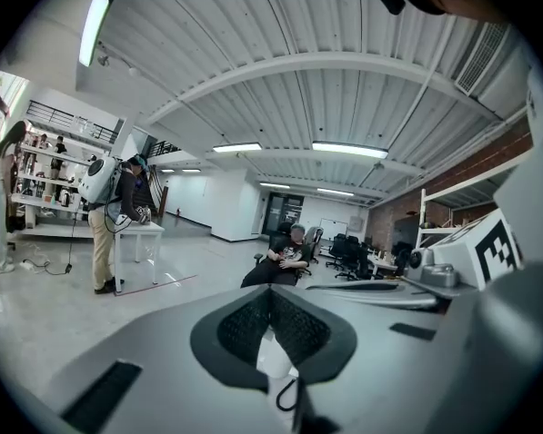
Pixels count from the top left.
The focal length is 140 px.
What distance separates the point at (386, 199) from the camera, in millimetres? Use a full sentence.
The distance from the camera to the point at (386, 199) is 3621 mm.
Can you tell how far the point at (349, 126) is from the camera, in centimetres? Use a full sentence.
From where the picture was taken, the point at (349, 126) is about 181 cm away.
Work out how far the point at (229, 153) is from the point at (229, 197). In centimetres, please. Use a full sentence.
Measured point to point, the point at (229, 153) and the point at (229, 197) are 177 cm apart.
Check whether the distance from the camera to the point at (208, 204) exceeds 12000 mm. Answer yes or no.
No
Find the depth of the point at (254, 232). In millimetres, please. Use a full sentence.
In camera coordinates, the point at (254, 232) has a depth of 5874 mm.
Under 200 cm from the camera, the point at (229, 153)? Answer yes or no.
No
